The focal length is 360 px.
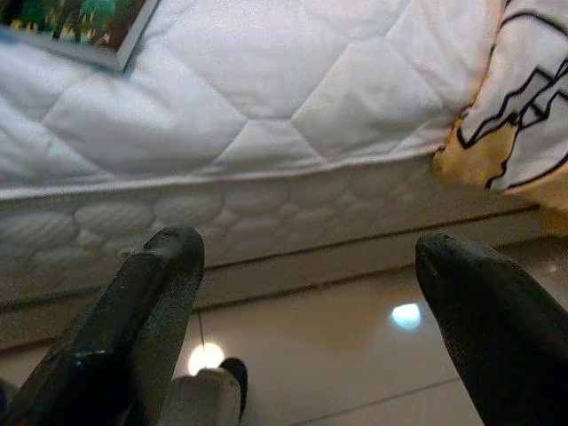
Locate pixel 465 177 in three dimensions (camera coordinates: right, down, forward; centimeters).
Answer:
(20.9, -3.8, 41.1)

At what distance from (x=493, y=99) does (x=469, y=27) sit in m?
0.068

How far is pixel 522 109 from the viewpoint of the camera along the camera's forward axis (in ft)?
1.137

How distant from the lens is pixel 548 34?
1.034 ft

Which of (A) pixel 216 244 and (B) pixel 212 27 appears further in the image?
(A) pixel 216 244

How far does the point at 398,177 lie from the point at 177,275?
374mm

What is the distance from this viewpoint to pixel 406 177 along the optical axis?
0.415 meters

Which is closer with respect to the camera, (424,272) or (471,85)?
(424,272)

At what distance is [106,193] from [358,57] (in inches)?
9.76

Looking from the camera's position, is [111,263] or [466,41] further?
[111,263]

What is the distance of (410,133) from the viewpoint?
0.352 metres

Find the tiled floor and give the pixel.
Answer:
(355, 355)

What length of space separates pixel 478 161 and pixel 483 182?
0.233 feet

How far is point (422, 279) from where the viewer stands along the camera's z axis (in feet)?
0.334

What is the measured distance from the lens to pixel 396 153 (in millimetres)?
368

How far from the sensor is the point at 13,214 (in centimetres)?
30.9

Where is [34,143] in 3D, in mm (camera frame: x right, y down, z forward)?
(-185, -50, 265)

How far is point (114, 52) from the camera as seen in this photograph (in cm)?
26.0
